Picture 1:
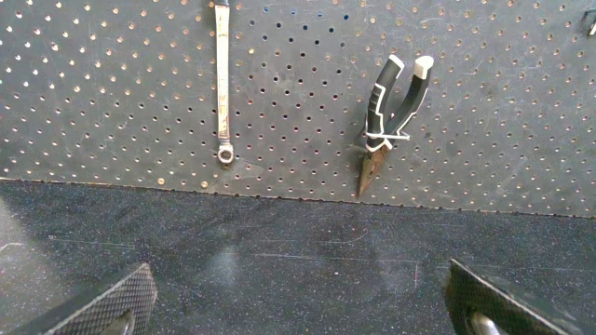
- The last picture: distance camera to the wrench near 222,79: 312 mm
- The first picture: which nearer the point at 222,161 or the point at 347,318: the point at 347,318
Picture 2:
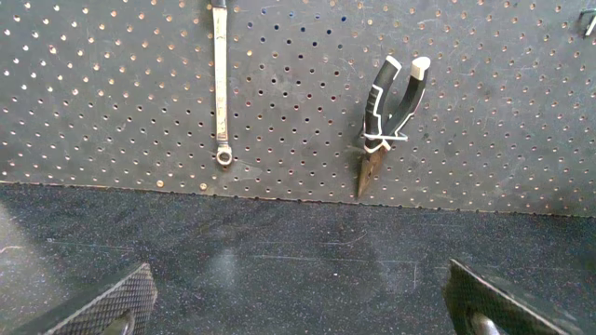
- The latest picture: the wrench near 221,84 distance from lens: 314 mm
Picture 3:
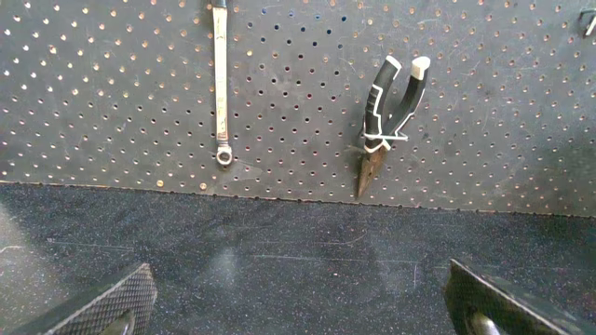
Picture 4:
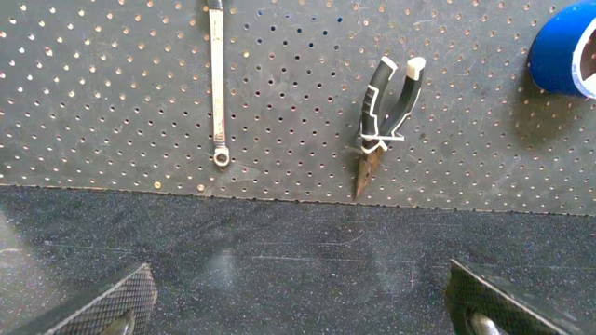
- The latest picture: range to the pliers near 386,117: 319 mm
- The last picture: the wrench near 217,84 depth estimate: 314 mm
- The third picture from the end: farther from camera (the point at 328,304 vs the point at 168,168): the point at 168,168
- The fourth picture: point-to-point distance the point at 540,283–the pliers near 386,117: 222 mm
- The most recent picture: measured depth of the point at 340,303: 261 mm
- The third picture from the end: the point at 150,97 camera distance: 325 mm
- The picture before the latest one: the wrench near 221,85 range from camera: 315 mm
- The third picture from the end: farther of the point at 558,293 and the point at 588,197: the point at 588,197
